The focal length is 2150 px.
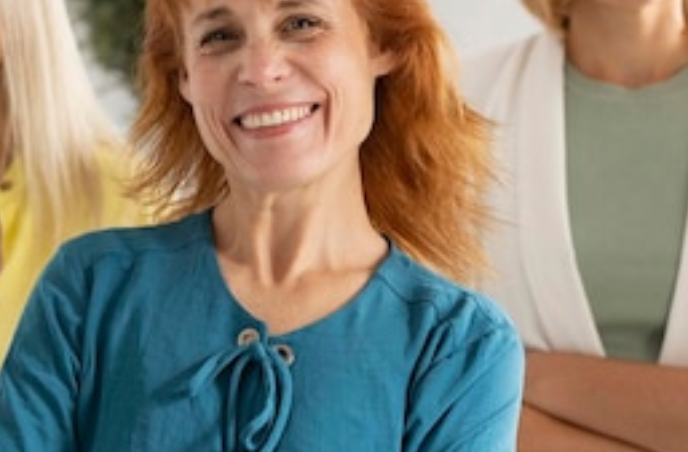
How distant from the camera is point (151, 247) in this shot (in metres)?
1.70

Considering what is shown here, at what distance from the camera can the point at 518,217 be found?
97.6 inches

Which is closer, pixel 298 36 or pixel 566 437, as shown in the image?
pixel 298 36

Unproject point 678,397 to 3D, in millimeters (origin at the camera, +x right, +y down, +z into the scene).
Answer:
(362, 185, 2340)

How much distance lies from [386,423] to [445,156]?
266 millimetres

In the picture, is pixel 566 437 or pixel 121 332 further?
pixel 566 437

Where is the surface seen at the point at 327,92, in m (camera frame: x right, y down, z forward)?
(-0.01, -0.10, 1.65)

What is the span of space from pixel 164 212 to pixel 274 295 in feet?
0.62

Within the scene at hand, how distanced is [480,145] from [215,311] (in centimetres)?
30

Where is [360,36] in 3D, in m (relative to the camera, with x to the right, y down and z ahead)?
(0.01, -0.15, 1.68)

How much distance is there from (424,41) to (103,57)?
12.4ft

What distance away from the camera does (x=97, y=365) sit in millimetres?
1664

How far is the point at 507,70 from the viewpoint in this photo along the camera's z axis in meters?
2.58

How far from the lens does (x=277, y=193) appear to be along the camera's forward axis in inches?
66.6

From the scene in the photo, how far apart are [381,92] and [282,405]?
0.31 metres

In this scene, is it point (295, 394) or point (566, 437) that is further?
point (566, 437)

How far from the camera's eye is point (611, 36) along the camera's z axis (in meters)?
2.57

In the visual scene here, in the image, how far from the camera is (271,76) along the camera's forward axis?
5.31 feet

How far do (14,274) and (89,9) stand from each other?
10.4 ft

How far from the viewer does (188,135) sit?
178 cm

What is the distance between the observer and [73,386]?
165 cm
